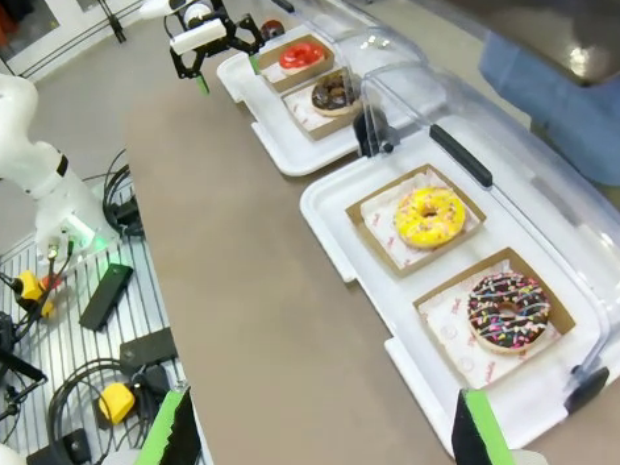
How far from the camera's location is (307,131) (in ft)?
2.618

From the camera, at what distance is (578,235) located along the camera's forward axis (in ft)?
1.209

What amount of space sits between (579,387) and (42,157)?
0.983m

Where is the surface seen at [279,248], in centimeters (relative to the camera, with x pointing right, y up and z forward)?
(-4.3, -2.2, 67.8)

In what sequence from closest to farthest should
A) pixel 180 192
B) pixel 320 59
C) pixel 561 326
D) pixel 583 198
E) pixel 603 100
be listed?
pixel 583 198, pixel 561 326, pixel 603 100, pixel 180 192, pixel 320 59

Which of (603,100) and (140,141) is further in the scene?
(140,141)

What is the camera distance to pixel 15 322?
93.8cm

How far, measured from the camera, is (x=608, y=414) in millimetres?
421

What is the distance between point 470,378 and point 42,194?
887mm

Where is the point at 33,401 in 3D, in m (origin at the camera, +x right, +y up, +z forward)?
(-0.556, -0.328, 0.804)

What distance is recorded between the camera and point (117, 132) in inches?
103.62

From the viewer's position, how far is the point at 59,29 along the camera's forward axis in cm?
359.3

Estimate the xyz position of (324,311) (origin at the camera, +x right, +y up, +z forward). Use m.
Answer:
(0.018, -0.099, 0.597)

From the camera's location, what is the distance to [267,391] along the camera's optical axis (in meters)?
0.549

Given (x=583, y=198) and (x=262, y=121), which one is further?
(x=262, y=121)

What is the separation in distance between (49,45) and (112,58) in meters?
0.857

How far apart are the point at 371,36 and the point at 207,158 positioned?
1.220 feet

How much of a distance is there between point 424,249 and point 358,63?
10.61 inches

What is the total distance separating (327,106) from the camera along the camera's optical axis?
0.830 metres

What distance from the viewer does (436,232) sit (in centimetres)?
58.8

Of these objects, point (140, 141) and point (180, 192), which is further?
point (140, 141)

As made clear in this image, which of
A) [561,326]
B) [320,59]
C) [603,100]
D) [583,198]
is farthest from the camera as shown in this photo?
[320,59]

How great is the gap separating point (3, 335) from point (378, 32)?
959mm
